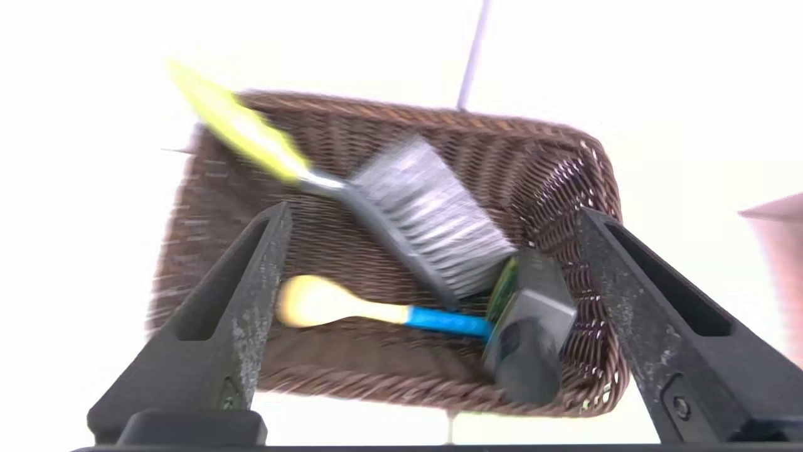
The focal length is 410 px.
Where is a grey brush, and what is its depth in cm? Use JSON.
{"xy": [405, 196], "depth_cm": 29.6}
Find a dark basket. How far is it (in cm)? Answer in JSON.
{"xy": [531, 165], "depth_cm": 32.1}
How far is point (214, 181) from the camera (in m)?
0.284
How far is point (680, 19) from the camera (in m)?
0.209
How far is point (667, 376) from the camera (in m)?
0.078
